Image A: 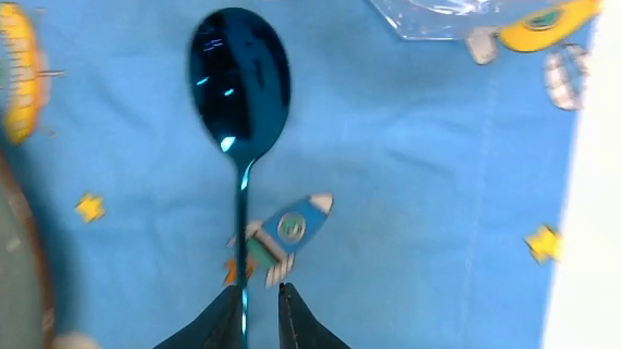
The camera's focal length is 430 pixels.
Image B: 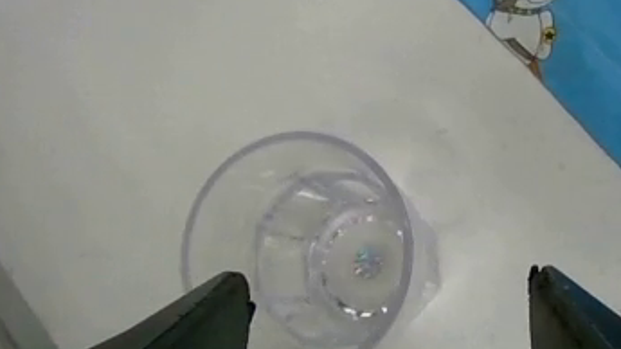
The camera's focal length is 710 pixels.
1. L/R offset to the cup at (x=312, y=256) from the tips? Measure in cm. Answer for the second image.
left by 4.0 cm
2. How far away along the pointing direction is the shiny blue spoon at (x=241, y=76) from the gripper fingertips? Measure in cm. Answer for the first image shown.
6.4 cm
